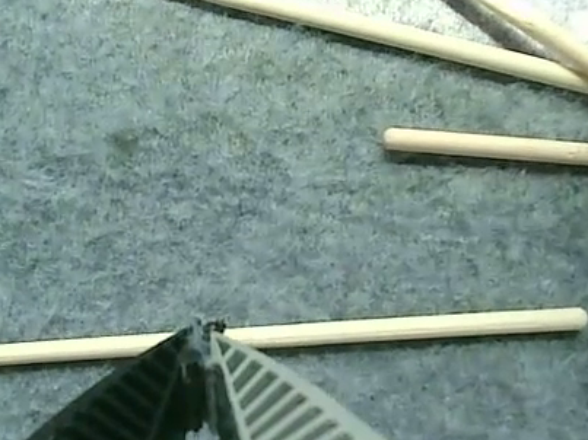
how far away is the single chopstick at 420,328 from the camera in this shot 16.7 cm
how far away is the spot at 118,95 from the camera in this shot 17.8 cm
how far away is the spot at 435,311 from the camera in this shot 17.0 cm
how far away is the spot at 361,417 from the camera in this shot 16.5 cm
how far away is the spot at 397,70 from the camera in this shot 18.0 cm
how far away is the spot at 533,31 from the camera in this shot 17.6 cm
